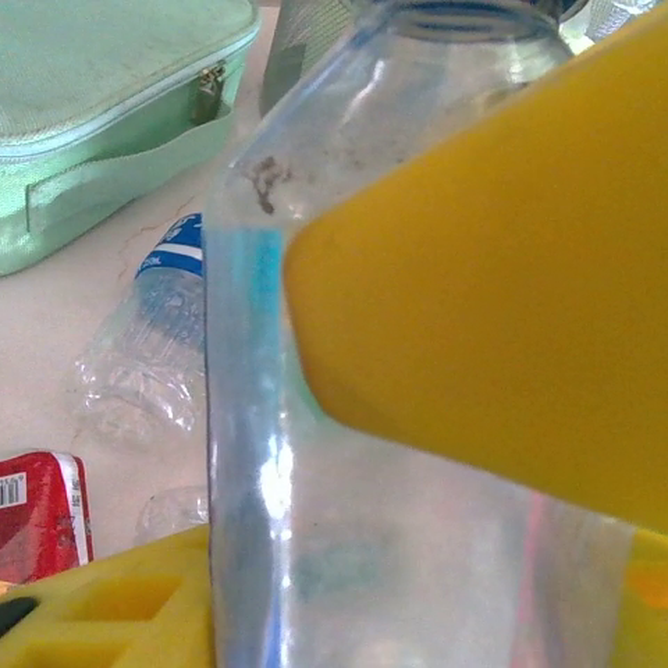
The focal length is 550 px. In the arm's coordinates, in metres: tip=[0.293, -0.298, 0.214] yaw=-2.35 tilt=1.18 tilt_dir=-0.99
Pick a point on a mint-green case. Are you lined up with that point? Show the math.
Mint-green case: at (81, 103)
Going straight down, the gripper lands: below the picture
Offset right in the picture ≈ -0.117 m
Offset up in the picture ≈ 0.214 m
Picture right, in the arm's axes = (cos(yaw), sin(yaw)) = (cos(-2.35), sin(-2.35)) = (-0.703, -0.711)
Picture up, in the arm's axes = (-sin(yaw), cos(yaw)) = (0.711, -0.703)
Move = offset right × picture right + offset up × picture up = -0.117 × (-0.703, -0.711) + 0.214 × (0.711, -0.703) = (0.234, -0.067) m
Target = tip + move = (0.293, -0.298) + (0.234, -0.067) = (0.527, -0.365) m
Length of the move = √(0.234² + (-0.067)²) = 0.243 m
Lined up (within 0.02 m)? 0.243 ≥ 0.02, so no
